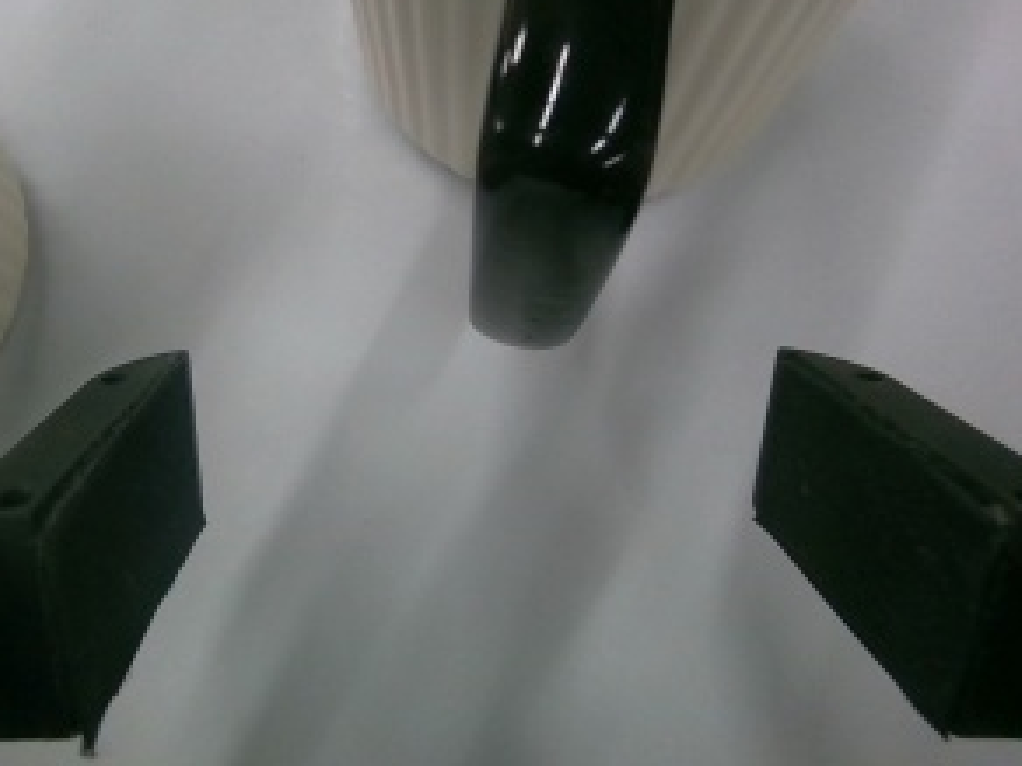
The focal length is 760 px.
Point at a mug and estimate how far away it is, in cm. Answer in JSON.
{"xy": [589, 54], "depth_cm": 6.1}
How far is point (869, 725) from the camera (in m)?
0.118
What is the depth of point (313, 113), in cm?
15.6
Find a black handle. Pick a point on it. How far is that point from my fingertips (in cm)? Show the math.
Where the fingertips would meet: pixel (471, 397), depth ≈ 11.4 cm
Black handle: pixel (568, 141), depth ≈ 6.1 cm
Forward = object depth − fingertip depth = 6.1 − 11.4 = -5.3 cm
Right of the fingertips ≈ 0.3 cm
Down from the fingertips ≈ -2.4 cm
Distance = √(forward² + right² + down²) = √((-5.3)² + 0.3² + (-2.4)²) = 5.8 cm
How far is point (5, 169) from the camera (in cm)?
14.3
